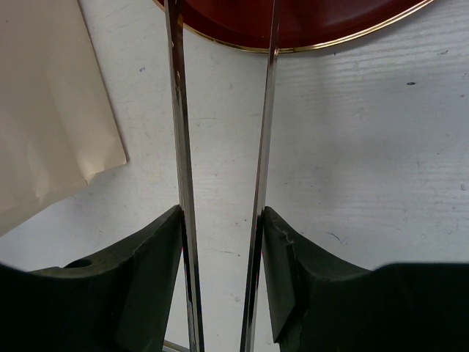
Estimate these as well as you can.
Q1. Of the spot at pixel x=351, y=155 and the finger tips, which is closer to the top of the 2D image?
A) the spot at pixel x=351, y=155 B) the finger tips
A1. A

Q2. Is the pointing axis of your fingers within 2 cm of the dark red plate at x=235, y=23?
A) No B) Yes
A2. A

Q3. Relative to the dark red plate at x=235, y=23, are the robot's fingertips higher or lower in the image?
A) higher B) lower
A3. B

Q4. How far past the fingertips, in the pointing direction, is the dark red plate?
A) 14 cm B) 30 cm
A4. A

